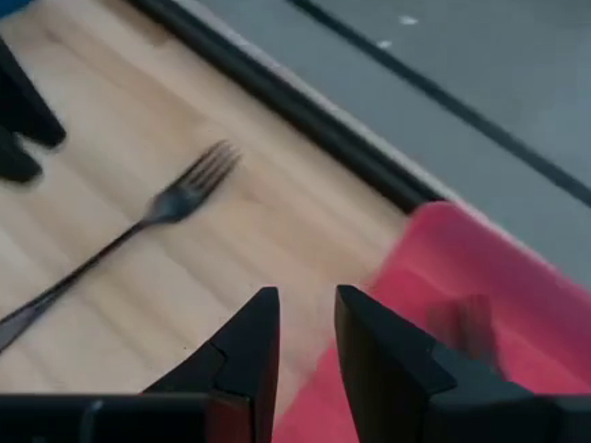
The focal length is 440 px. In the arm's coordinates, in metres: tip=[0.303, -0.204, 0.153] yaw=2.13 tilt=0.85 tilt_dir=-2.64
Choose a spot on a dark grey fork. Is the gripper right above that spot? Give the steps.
Dark grey fork: at (178, 201)
Where the gripper would land: (267, 390)
Error right in the picture ≈ -0.060 m
Error up in the picture ≈ 0.115 m
Picture right, in the arm's axes = (cos(yaw), sin(yaw)) = (cos(2.13), sin(2.13)) = (-0.531, 0.848)
Picture up, in the arm's axes = (-sin(yaw), cos(yaw)) = (-0.848, -0.531)
Move = error right × picture right + error up × picture up = -0.060 × (-0.531, 0.848) + 0.115 × (-0.848, -0.531) = (-0.066, -0.112) m
New position = tip + move = (0.303, -0.204) + (-0.066, -0.112) = (0.237, -0.316) m
Distance to move = √((-0.066)² + (-0.112)²) = 0.130 m
Lined up (within 0.02 m)? 0.130 ≥ 0.02, so no
